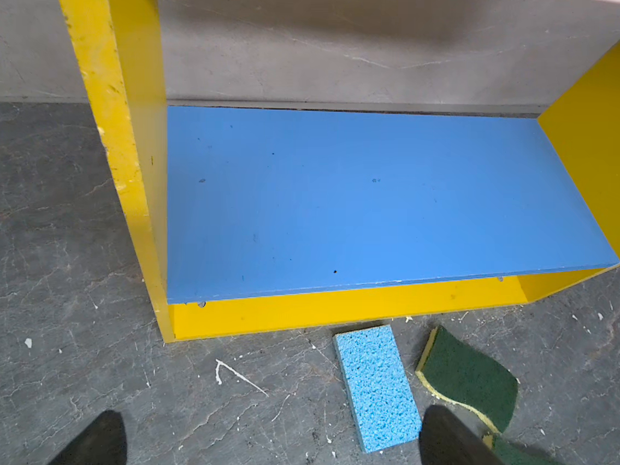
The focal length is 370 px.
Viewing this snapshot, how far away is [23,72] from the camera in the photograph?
48.4 cm

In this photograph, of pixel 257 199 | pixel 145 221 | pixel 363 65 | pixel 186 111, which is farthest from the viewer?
pixel 363 65

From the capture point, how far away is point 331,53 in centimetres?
58.9

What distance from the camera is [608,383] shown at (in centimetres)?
54.9

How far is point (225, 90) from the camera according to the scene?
59.6cm

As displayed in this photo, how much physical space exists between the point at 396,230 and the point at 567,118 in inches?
11.46

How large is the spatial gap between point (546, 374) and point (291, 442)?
359mm

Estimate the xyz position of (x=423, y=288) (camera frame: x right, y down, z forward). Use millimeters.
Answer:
(153, 71, 524)

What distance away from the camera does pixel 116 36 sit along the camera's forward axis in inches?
3.90

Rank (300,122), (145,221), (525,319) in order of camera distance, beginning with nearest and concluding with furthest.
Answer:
1. (145,221)
2. (300,122)
3. (525,319)

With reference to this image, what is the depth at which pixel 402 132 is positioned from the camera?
0.450 metres

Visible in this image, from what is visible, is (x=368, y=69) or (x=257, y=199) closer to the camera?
(x=257, y=199)

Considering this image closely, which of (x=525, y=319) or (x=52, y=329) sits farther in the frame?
(x=525, y=319)

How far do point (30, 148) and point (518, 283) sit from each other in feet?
2.339

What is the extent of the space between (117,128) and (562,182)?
0.523m

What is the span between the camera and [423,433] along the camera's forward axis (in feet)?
0.326

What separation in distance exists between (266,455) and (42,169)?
0.436 m

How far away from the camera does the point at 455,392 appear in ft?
1.506

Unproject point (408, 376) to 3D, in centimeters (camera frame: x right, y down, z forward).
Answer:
(12.0, 16.6, 47.5)

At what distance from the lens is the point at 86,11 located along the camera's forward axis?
8.9 cm

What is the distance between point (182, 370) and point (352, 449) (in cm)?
20.5

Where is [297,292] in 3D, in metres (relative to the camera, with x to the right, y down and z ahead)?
(-0.012, 0.050, 0.331)

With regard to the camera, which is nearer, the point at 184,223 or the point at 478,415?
the point at 184,223
